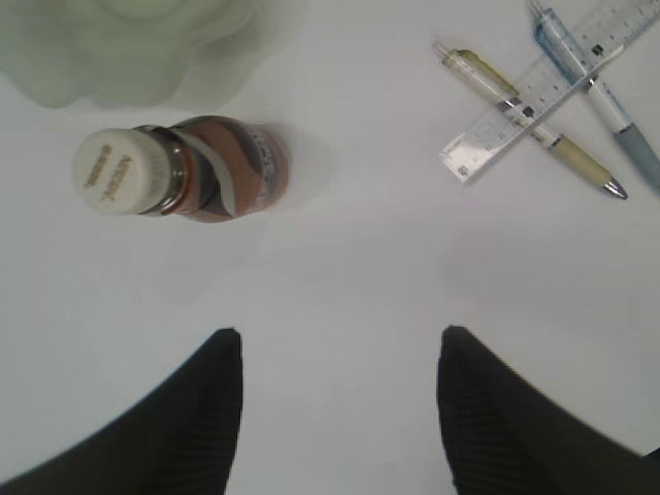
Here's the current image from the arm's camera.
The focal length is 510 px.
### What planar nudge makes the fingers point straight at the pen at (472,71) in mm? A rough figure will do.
Jog 82 mm to the right and 52 mm up.

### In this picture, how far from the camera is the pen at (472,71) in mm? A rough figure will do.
The pen at (472,71) sits about 307 mm away.

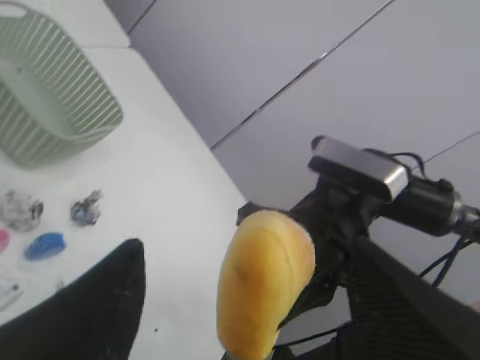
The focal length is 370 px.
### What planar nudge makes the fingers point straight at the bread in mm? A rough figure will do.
Jog 10 mm to the right and 69 mm down.

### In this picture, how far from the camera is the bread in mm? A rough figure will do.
The bread sits about 208 mm away.

